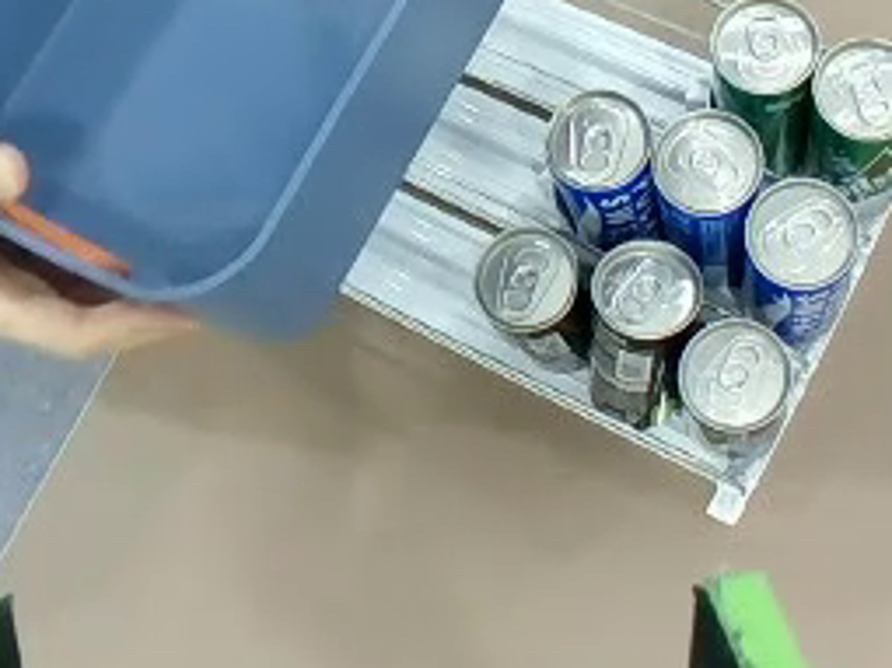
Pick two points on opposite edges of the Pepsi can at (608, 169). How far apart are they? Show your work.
Actual span ≈ 4.6 cm
Edge pixels: (552, 175), (649, 166)
Apparent span = √((649 − 552)² + (175 − 166)²) = 97 px
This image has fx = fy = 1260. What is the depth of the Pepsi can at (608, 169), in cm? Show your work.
Depth = focal length × actual span ÷ apparent span = 1260 × 4.6 ÷ 97 = 59.8 cm
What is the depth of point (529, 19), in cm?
76.1
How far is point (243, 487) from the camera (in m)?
0.73
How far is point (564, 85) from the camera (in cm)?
74.2
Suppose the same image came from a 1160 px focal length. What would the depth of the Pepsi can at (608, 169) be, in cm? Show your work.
Depth = focal length × actual span ÷ apparent span = 1160 × 4.6 ÷ 97 = 55.0 cm
